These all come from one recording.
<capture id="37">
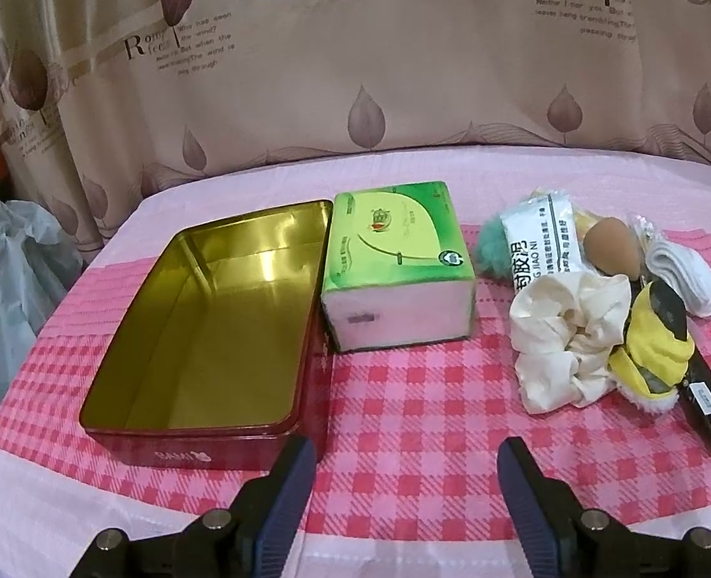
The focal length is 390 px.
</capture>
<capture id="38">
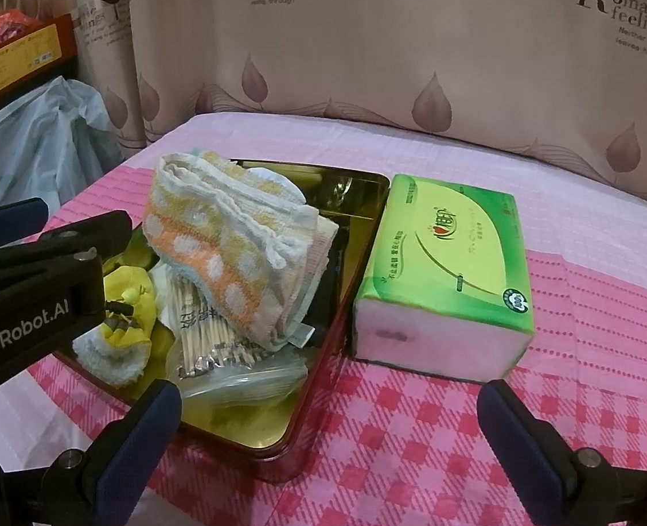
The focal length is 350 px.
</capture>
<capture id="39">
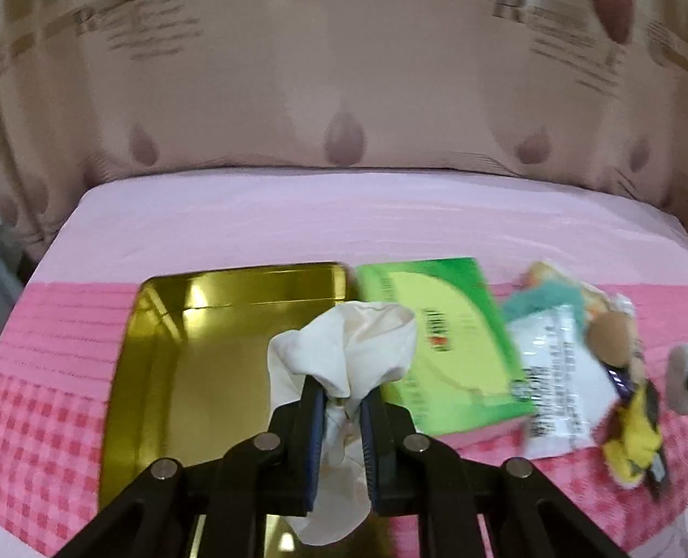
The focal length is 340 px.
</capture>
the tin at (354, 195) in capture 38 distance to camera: 301 millimetres
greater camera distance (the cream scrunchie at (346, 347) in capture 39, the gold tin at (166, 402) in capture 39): The gold tin
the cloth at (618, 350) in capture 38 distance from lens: 194 millimetres
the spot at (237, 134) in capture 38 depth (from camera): 492 millimetres
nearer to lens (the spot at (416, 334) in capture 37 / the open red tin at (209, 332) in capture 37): The spot at (416, 334) in capture 37
